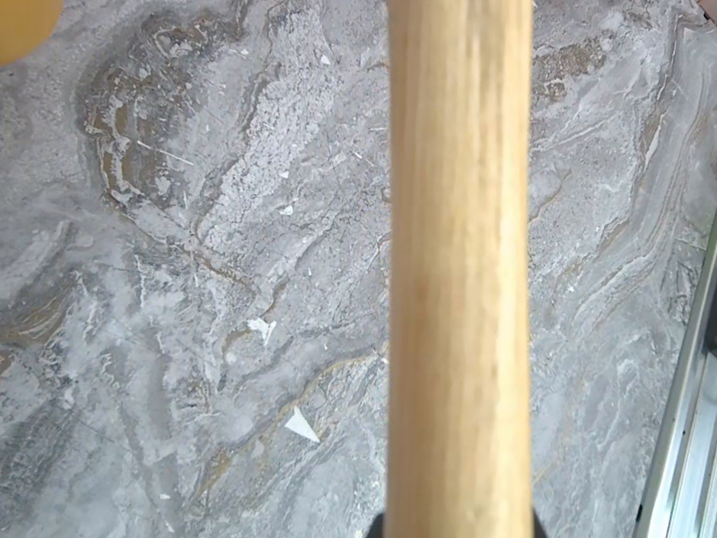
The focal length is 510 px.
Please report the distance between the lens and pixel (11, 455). In camera coordinates, pixel (11, 455) has a depth of 230 millimetres.
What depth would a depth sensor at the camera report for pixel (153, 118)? Seen from the camera, pixel (153, 118) lies at a depth of 272 millimetres.
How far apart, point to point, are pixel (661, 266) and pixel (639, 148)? Pixel (661, 266) and pixel (639, 148) sit about 95 millimetres from each other.
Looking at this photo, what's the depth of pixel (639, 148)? The distance between the lens and pixel (639, 148) is 392 millimetres.
